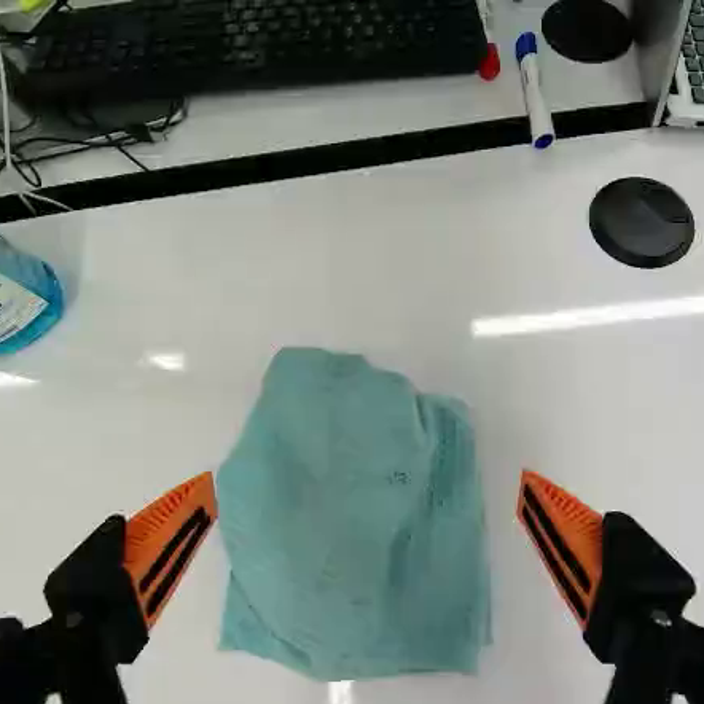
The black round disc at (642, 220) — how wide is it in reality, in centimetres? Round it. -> It measures about 9 cm.
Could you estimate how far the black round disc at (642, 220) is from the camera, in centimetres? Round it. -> The black round disc at (642, 220) sits about 33 cm away.
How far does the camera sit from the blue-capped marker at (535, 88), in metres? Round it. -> Roughly 0.34 m.
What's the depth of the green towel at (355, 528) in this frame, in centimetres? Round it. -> Its depth is about 26 cm.
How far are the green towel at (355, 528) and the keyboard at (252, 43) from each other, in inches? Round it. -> Estimated: 17 in.
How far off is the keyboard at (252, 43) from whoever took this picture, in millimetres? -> It's 348 mm away.
